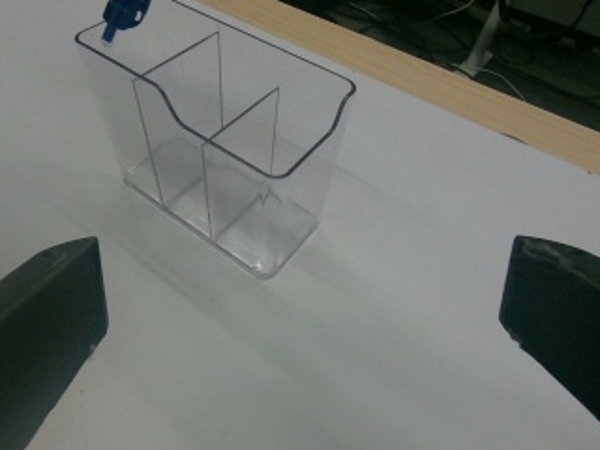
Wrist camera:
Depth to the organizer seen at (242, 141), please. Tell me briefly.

Estimated at 20.8 centimetres.

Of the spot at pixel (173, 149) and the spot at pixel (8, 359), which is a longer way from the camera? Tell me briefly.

It would be the spot at pixel (173, 149).

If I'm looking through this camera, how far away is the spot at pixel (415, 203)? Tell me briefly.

The depth is 28.4 centimetres.

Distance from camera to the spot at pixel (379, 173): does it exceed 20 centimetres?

Yes

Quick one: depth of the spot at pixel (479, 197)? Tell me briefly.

Estimated at 29.4 centimetres.

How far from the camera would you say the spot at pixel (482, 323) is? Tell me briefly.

The camera is 23.6 centimetres from the spot at pixel (482, 323).

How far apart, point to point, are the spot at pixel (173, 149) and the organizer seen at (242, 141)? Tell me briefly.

About 3.5 centimetres.

